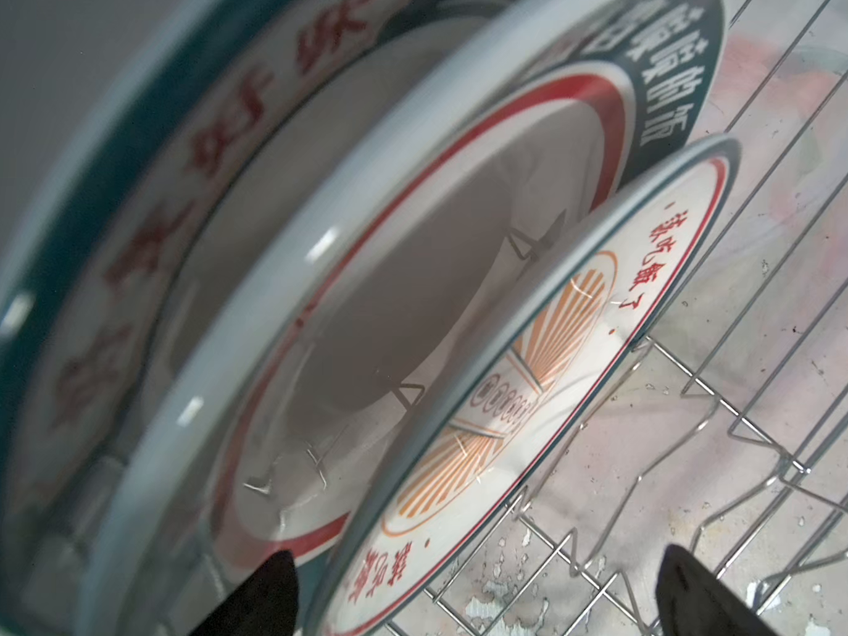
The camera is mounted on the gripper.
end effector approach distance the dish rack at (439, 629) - 85 mm
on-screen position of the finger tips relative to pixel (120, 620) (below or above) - Above
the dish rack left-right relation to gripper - Left
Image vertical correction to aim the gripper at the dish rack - Down
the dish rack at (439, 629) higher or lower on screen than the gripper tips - Lower
